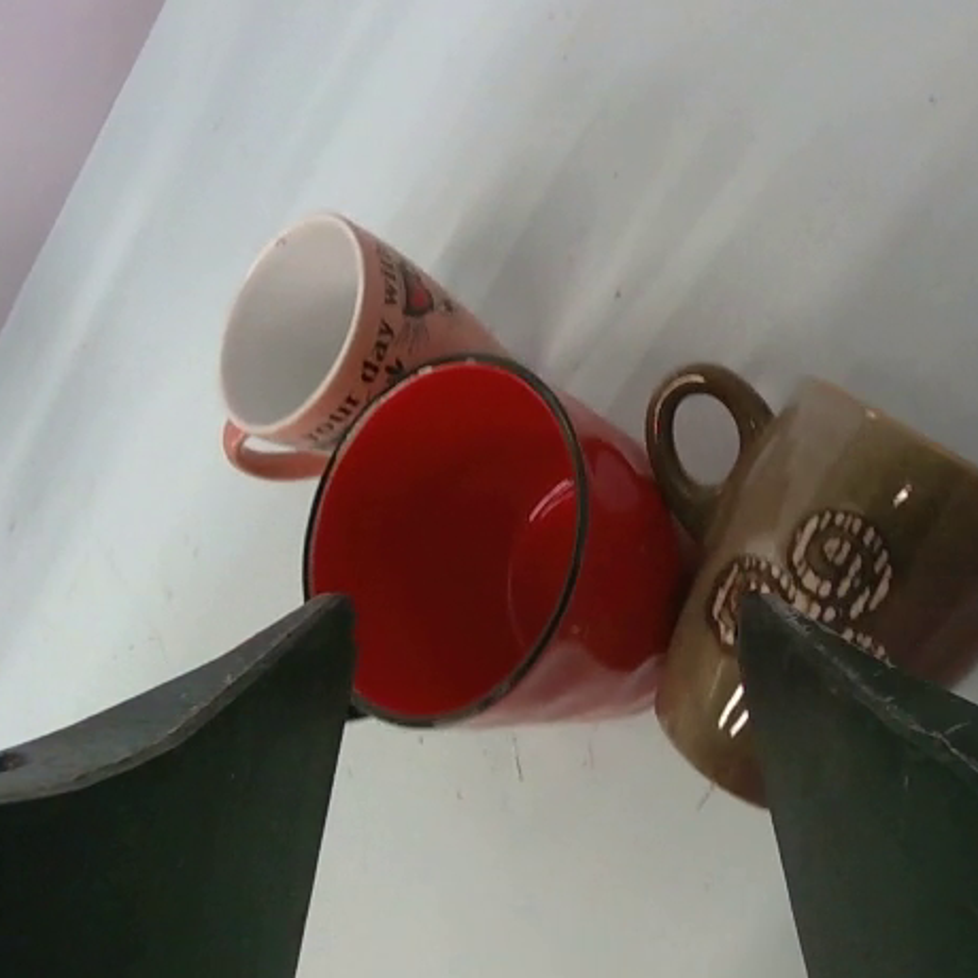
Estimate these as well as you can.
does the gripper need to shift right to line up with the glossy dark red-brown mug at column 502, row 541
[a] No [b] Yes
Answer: a
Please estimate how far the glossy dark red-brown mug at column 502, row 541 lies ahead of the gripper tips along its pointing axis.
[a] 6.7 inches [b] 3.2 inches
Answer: b
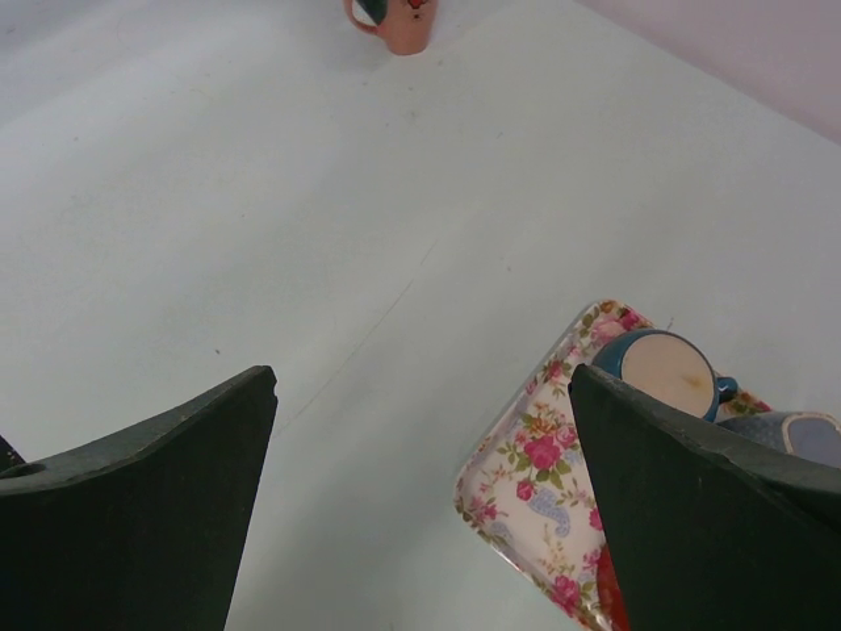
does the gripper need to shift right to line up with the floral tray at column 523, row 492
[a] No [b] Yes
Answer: b
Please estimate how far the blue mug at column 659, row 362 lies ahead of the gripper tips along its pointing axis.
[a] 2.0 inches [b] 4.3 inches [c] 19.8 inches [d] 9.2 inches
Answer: b
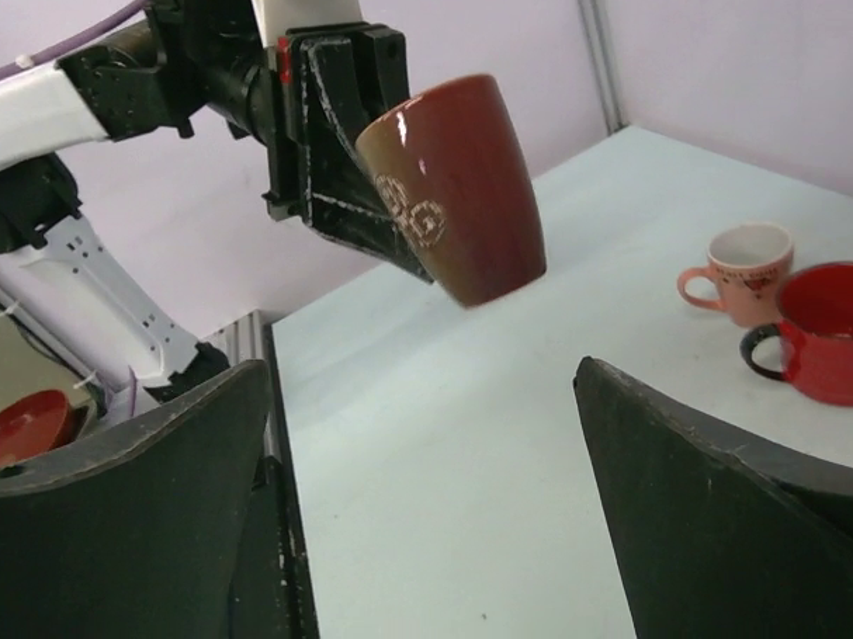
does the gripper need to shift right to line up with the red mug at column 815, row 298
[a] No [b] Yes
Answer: b
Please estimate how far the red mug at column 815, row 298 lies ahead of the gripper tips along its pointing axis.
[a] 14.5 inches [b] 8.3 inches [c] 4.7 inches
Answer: b
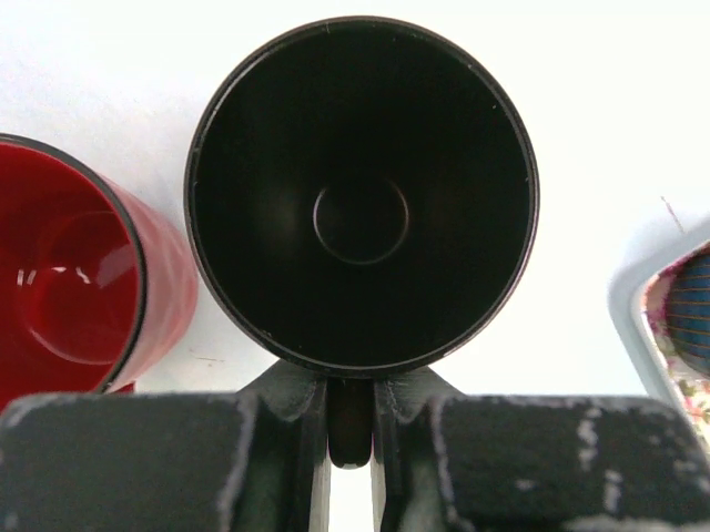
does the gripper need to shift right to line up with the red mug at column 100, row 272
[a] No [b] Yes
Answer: a
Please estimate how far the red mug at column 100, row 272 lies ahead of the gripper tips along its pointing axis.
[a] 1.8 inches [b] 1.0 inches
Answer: a
